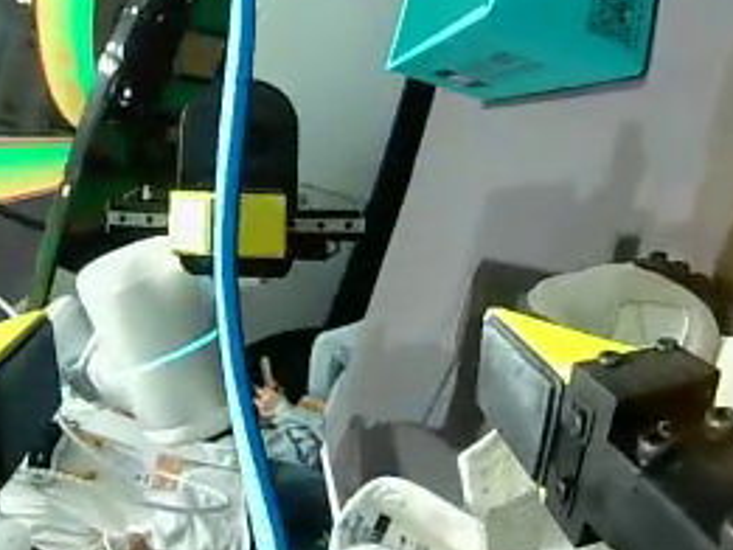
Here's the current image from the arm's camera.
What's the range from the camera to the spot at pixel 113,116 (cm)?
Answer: Roughly 252.7 cm.
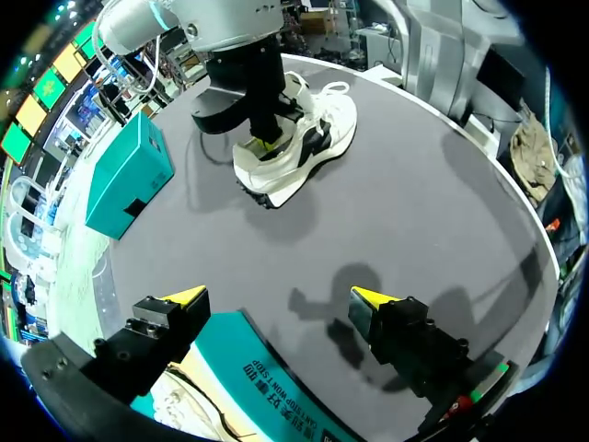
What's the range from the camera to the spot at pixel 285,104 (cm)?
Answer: Roughly 19.8 cm.
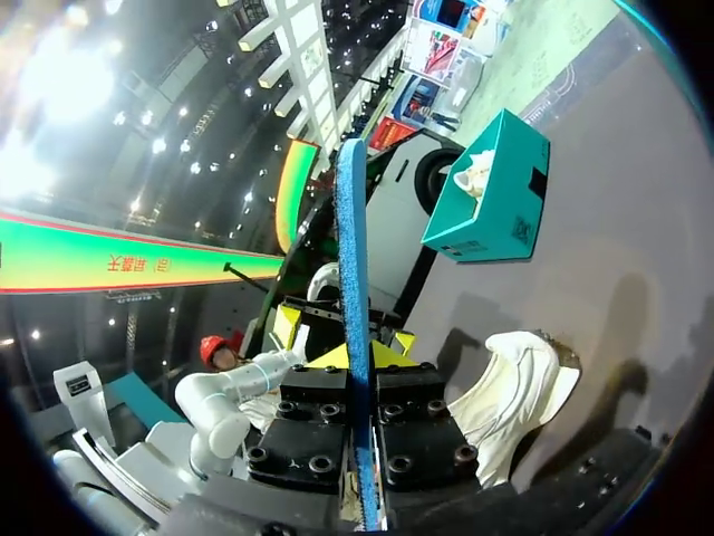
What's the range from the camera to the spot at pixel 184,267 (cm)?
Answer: Roughly 490.4 cm.
